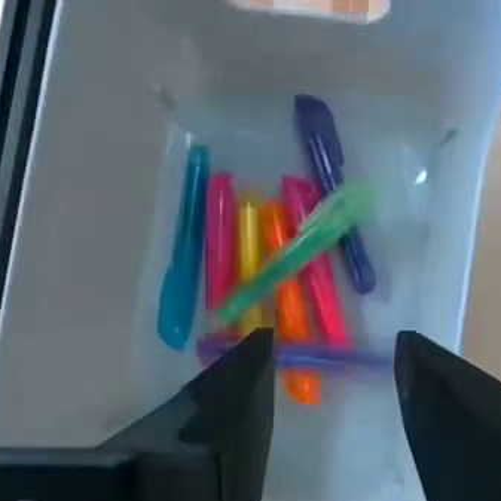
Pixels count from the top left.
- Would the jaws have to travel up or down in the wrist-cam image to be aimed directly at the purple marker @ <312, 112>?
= up
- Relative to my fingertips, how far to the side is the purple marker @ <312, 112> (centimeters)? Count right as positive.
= -0.6
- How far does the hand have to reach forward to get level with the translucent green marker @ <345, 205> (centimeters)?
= 9.2
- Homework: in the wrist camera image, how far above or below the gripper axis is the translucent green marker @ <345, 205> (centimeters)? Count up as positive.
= +1.5
